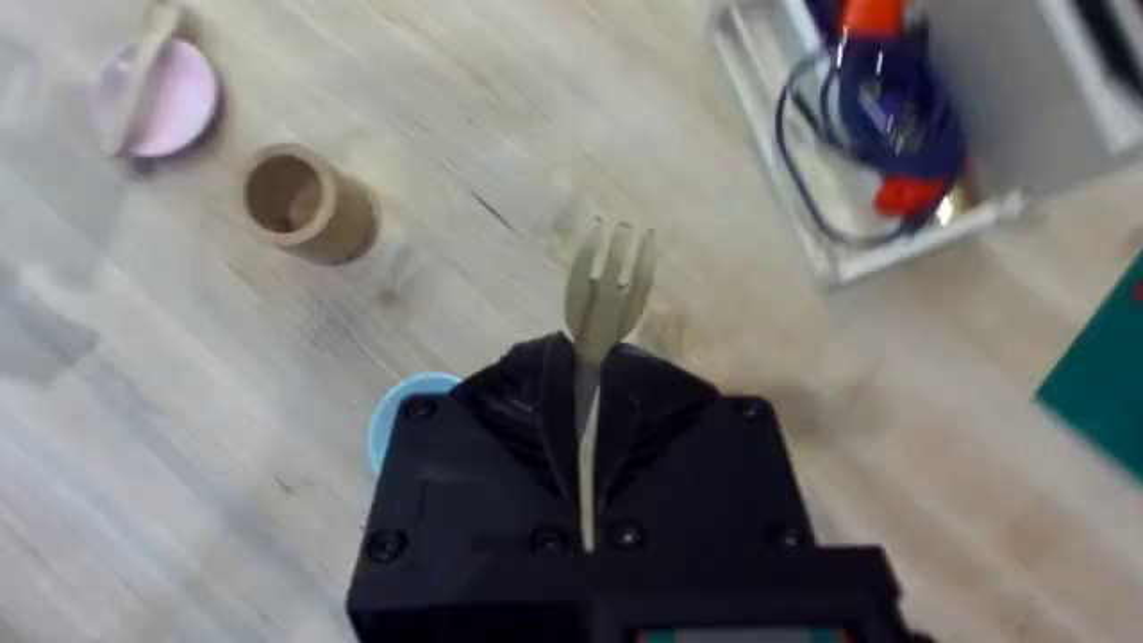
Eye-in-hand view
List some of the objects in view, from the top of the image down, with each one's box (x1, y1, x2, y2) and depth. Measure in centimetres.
pink bowl: [91, 39, 220, 157]; 41.2 cm
dark blue cable: [775, 39, 966, 248]; 36.2 cm
wooden cup: [243, 145, 377, 264]; 39.0 cm
red plastic object: [873, 177, 947, 218]; 36.0 cm
green board: [1038, 254, 1143, 482]; 40.0 cm
light blue bowl: [368, 373, 461, 475]; 39.1 cm

